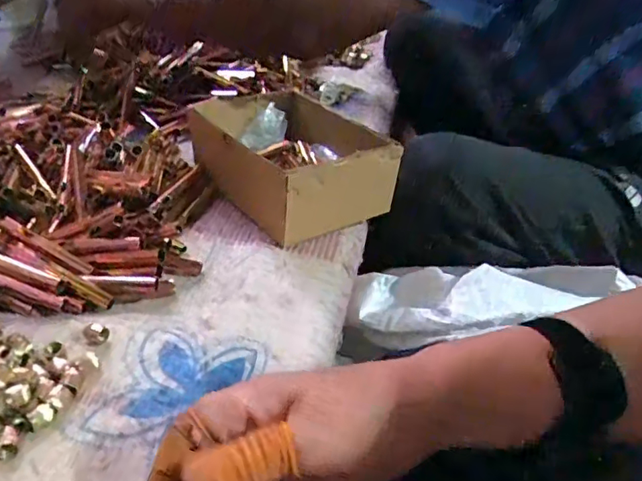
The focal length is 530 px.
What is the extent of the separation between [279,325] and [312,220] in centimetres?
11.6

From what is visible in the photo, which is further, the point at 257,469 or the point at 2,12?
the point at 2,12

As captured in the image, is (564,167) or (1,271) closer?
(1,271)

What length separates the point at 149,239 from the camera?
16.47 inches

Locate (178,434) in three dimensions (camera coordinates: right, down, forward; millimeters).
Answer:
(-65, 88, 237)

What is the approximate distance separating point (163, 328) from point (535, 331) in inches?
9.12

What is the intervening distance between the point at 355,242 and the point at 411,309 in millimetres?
98

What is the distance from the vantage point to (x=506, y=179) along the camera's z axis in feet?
1.893

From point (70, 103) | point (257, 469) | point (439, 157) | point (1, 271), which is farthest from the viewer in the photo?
point (70, 103)

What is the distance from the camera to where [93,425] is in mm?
292

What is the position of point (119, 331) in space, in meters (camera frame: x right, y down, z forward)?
(-0.136, 0.062, 0.351)

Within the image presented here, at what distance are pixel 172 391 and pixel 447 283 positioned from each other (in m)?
0.243

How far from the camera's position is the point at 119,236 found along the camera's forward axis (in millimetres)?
408

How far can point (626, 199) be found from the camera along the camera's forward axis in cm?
59.4

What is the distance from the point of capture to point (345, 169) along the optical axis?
0.458 meters

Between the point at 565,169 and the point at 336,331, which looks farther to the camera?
the point at 565,169

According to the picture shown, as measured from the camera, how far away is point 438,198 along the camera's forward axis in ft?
1.881

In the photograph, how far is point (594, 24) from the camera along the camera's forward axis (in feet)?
1.999

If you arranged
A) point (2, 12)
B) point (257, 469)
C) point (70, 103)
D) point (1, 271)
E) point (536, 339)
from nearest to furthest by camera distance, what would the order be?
point (257, 469), point (536, 339), point (1, 271), point (70, 103), point (2, 12)

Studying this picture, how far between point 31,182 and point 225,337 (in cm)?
25.8

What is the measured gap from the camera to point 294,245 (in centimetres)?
46.6

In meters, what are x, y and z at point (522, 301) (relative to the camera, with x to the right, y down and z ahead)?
(0.152, 0.046, 0.410)

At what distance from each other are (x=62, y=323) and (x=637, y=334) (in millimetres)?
360
